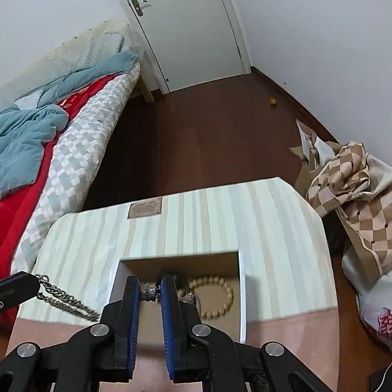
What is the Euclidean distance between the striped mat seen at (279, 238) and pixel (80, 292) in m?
About 0.369 meters.
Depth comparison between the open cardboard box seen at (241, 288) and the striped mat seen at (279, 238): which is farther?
The striped mat.
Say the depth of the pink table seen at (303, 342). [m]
About 0.252 meters.
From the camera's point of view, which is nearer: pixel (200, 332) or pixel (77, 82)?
Pixel (200, 332).
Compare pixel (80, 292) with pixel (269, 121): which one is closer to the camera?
Pixel (80, 292).
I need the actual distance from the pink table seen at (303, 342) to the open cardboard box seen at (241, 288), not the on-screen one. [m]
About 0.127 meters.
